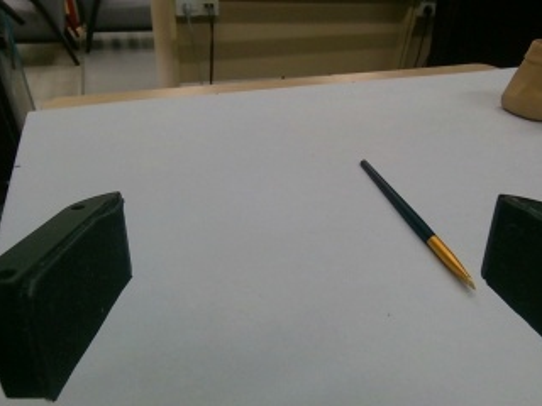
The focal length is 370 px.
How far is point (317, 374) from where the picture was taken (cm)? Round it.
Looks like 16 cm.

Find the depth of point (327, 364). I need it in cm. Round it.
Maybe 16 cm.

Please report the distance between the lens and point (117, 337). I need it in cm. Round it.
Approximately 17 cm.

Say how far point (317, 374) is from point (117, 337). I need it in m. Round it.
It's about 0.09 m.

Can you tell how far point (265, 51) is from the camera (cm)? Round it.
168 cm, roughly.

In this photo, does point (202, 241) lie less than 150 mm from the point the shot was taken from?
no

